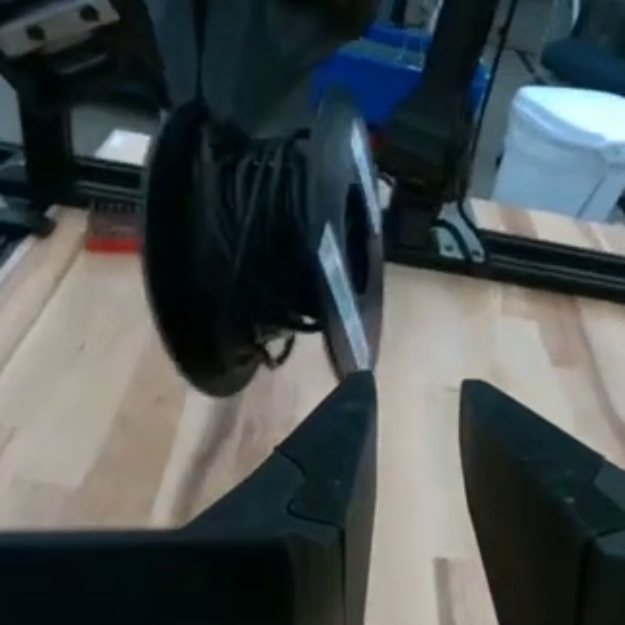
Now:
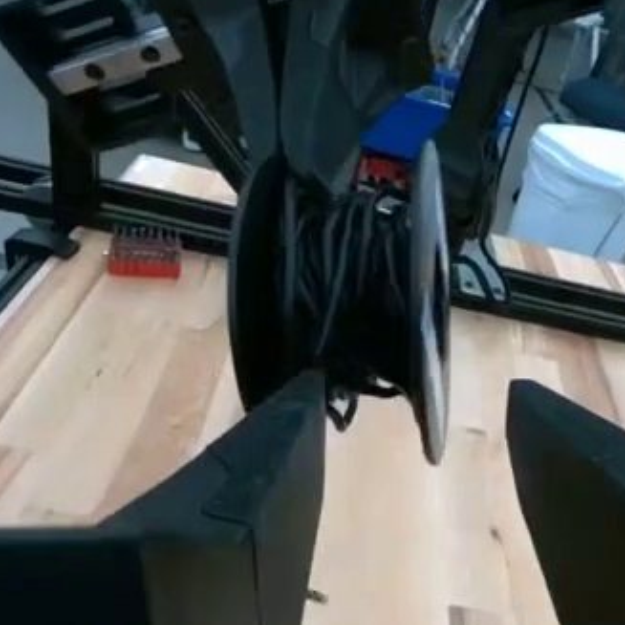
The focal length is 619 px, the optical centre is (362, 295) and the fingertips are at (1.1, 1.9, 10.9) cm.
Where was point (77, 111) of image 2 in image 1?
[25, 76]
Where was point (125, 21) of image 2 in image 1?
out of view
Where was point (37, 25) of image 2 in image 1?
out of view
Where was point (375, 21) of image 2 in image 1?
out of view
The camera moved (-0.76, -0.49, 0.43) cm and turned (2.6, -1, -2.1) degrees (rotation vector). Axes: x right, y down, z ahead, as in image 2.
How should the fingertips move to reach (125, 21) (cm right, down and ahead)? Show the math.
In image 1: out of view, so can't triangulate
Depth ≈ 18.2 cm
Right of the camera = (x − centre x) × depth ÷ focal length = (125 − 362) × 18.2 ÷ 619 = -7.0 cm
Down from the camera = (y − centre y) × depth ÷ focal length = (21 − 295) × 18.2 ÷ 619 = -8.1 cm
Offset = (right, down, depth) − fingertips = (-7.0, -8.1, 18.2) − (1.1, 1.9, 10.9) = (-8.1, -10.0, 7.3) cm
Between the fingers? no
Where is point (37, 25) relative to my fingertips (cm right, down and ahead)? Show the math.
In image 1: out of view, so can't triangulate
Depth ≈ 18.2 cm
Right of the camera ≈ -9.7 cm
Down from the camera ≈ -8.0 cm
Offset = (right, down, depth) − fingertips = (-9.7, -8.0, 18.2) − (1.1, 1.9, 10.9) = (-10.8, -9.9, 7.3) cm
Between the fingers? no
